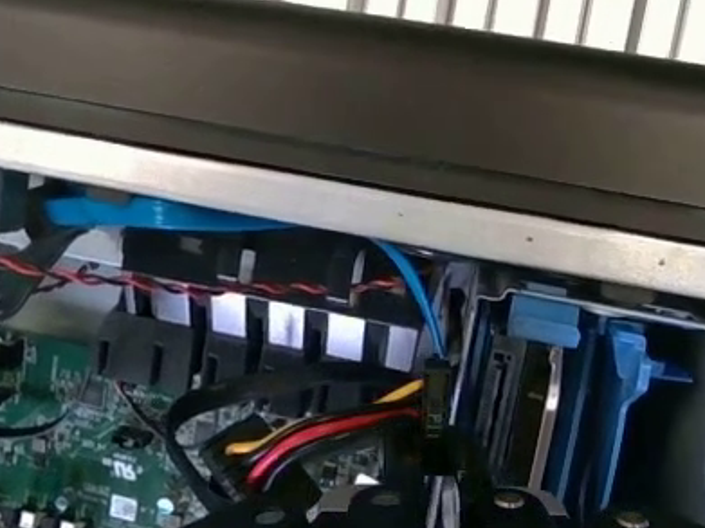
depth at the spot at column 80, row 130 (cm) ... 16.8
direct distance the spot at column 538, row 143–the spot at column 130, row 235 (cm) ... 15.0
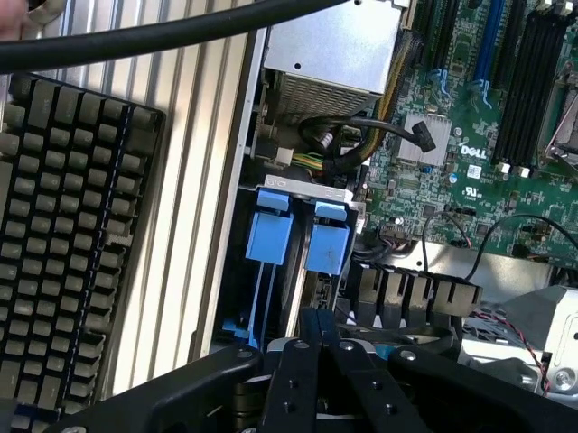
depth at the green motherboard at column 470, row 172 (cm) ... 34.4
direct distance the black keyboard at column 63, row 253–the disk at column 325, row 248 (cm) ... 24.4
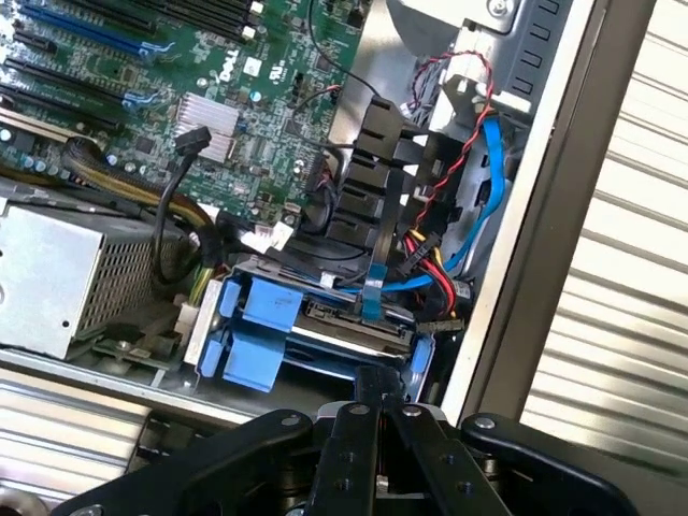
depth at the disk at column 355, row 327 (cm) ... 22.9
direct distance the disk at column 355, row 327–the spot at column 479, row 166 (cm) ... 14.5
